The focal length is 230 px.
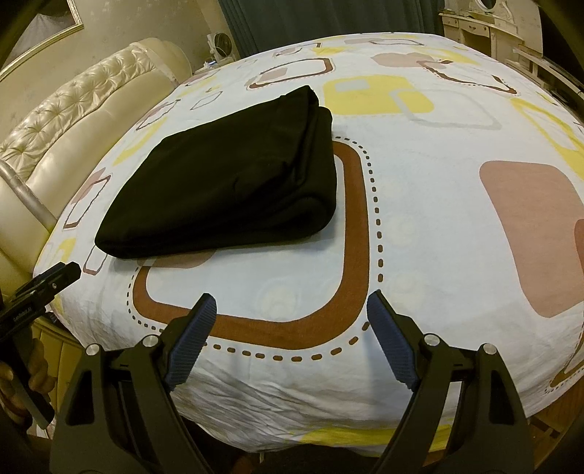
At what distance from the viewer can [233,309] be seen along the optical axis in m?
0.159

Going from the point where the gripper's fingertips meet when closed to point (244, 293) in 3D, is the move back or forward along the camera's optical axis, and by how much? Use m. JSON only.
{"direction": "forward", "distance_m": 0.036}

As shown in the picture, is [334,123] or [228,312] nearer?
[228,312]

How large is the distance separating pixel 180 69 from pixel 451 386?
201.9cm

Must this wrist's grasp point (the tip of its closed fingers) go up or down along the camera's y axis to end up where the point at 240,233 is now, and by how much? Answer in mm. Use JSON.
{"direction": "up", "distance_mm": 38}

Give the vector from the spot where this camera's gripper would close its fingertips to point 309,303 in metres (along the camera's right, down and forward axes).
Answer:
(0.011, 0.010, 0.018)

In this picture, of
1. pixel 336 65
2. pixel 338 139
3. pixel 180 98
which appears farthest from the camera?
pixel 180 98

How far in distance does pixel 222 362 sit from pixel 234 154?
17.9 centimetres

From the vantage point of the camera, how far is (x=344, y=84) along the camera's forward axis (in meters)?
0.362

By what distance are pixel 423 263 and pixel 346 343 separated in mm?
76

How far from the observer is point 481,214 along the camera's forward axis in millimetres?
141

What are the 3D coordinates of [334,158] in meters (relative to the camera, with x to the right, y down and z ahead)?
(0.046, -0.083, 0.229)

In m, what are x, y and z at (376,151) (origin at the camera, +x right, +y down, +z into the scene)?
(0.091, -0.091, 0.219)

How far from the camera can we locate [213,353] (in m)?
0.142

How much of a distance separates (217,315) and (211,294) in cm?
2.1

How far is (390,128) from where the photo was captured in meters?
0.238

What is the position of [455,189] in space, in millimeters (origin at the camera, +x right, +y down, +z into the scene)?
(149, -42, 163)

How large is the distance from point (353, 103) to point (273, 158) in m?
0.226

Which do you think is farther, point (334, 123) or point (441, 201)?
point (334, 123)

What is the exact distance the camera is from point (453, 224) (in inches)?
5.76

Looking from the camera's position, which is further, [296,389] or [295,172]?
[295,172]

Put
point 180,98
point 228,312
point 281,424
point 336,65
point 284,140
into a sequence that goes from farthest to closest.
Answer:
point 180,98
point 336,65
point 284,140
point 228,312
point 281,424

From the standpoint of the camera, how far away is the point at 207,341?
148mm

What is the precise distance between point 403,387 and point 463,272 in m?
0.088

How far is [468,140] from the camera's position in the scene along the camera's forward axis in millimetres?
192

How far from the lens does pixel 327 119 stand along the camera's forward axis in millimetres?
217

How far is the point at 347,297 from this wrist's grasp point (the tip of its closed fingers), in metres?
0.038
